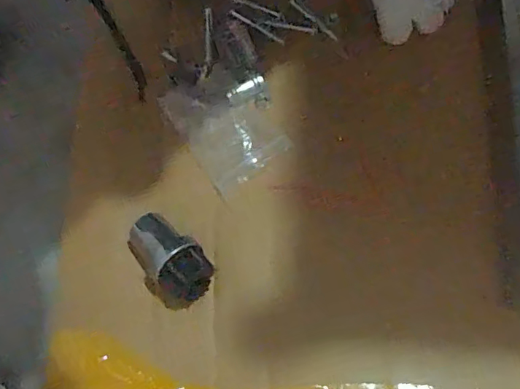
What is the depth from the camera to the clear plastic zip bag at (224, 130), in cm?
39.7
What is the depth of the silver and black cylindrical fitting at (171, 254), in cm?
35.1
